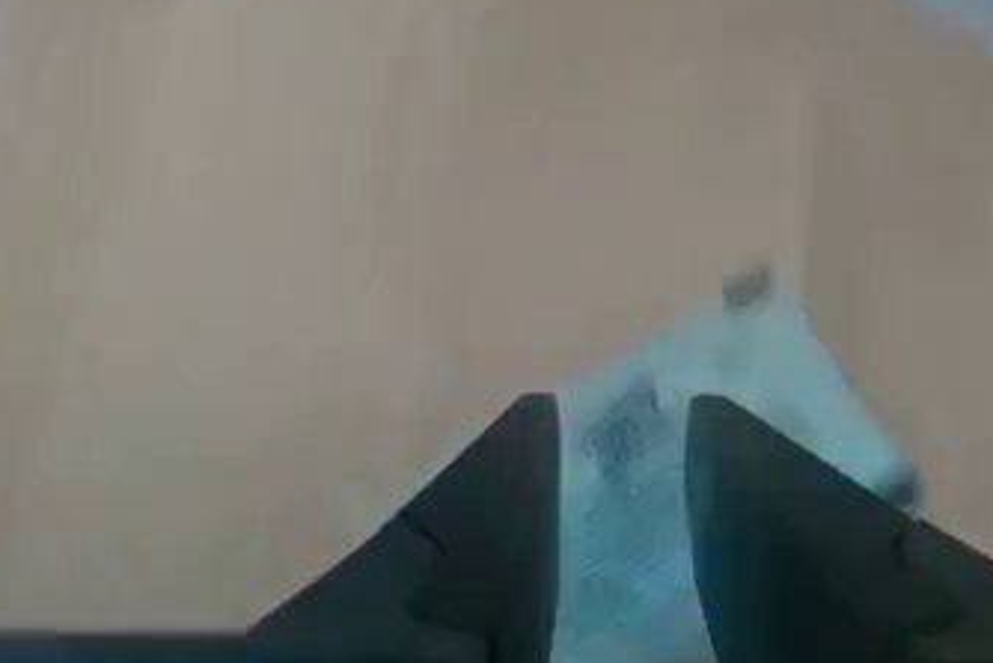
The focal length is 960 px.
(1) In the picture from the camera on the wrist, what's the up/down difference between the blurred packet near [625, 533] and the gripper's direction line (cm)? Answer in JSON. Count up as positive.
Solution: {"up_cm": -1.1}
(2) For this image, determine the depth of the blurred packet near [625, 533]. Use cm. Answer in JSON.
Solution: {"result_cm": 11.5}
